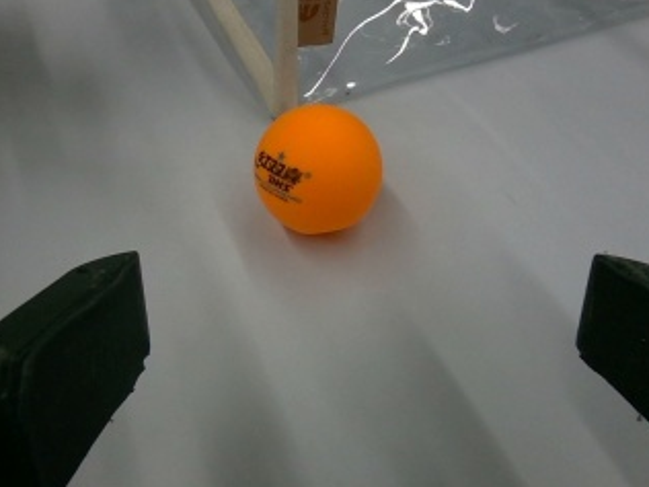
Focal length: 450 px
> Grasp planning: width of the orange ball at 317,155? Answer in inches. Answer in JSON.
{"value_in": 1.4}
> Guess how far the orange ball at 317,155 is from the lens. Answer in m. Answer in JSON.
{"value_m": 0.122}
